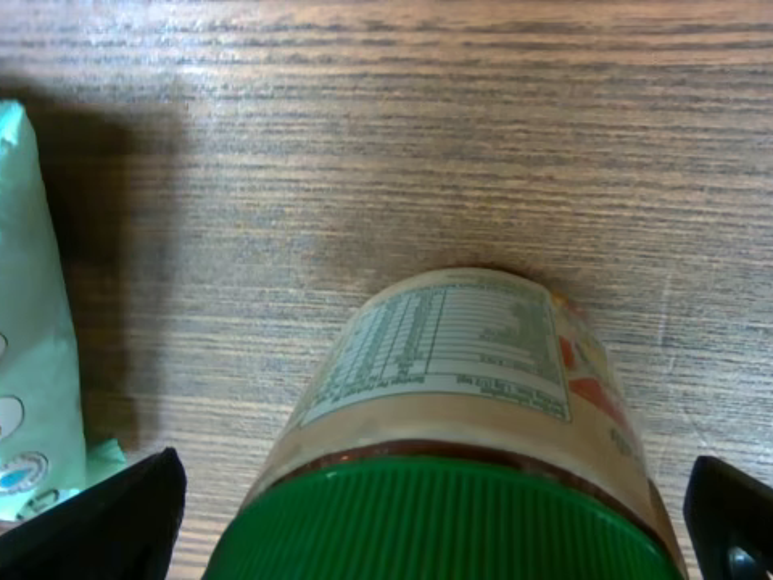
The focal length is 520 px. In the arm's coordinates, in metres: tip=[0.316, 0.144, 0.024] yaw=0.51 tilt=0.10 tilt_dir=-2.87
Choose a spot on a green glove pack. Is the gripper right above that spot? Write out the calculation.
Green glove pack: at (8, 466)
Where the gripper would land: (449, 373)
Offset right in the picture: about -0.097 m
Offset up in the picture: about -0.013 m
Picture right, in the arm's axes = (cos(yaw), sin(yaw)) = (cos(0.51), sin(0.51)) = (0.873, 0.488)
Picture up, in the arm's axes = (-sin(yaw), cos(yaw)) = (-0.488, 0.873)
Move = offset right * picture right + offset up * picture up = -0.097 * (0.873, 0.488) + (-0.013) * (-0.488, 0.873) = (-0.078, -0.059) m
Target = tip + move = (0.316, 0.144) + (-0.078, -0.059) = (0.238, 0.085) m
Length of the move = sqrt((-0.078)^2 + (-0.059)^2) = 0.098 m
Lined up (within 0.02 m)? 0.098 >= 0.02, so no
